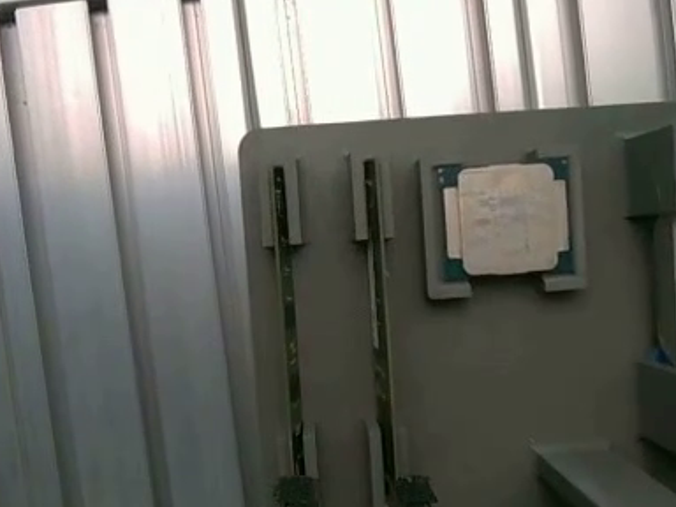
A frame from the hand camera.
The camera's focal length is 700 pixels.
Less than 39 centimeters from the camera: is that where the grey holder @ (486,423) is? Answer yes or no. Yes.
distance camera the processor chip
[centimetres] About 27.9 centimeters.
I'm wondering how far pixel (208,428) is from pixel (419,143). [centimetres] My estimate is 15.1 centimeters.
